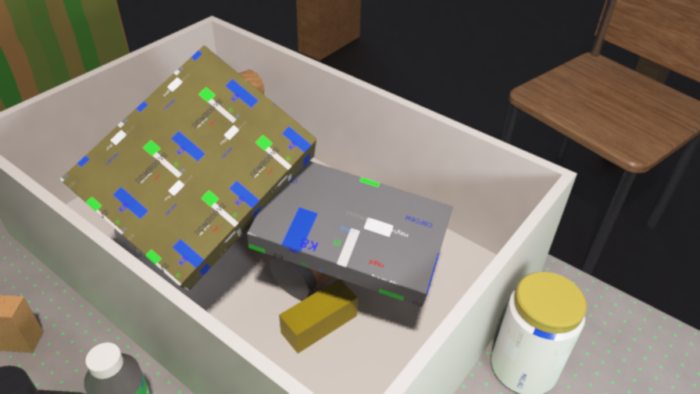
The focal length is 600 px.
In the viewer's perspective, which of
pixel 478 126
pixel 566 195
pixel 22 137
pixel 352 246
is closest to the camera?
pixel 352 246

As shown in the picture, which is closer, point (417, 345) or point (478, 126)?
point (417, 345)

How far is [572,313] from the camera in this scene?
0.575 metres

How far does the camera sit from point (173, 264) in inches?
22.68

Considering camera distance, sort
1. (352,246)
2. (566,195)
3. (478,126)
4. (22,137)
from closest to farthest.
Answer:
(352,246), (566,195), (22,137), (478,126)

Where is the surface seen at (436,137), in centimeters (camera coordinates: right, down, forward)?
(11.0, -7.5, 75.7)

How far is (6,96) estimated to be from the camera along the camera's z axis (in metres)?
1.094

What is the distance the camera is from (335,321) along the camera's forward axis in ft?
2.281

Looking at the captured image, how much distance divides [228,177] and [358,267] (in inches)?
6.32

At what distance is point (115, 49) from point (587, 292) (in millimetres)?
1015

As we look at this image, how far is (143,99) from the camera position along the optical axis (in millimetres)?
884

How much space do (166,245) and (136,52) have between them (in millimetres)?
387

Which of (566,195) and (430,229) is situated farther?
(566,195)

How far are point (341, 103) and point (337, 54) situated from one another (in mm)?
2015

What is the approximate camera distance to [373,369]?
669 mm

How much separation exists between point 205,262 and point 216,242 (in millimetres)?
24

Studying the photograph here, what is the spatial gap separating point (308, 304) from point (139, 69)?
0.432 m

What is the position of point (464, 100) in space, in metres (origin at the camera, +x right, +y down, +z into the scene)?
(0.483, -0.407, 2.512)

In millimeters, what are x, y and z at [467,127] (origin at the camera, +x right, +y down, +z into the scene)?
(144, -85, 728)

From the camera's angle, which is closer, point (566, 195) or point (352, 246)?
point (352, 246)

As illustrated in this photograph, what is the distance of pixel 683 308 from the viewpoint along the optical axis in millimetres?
1730

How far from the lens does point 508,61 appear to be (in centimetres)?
276.2

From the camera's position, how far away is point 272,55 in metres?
0.874
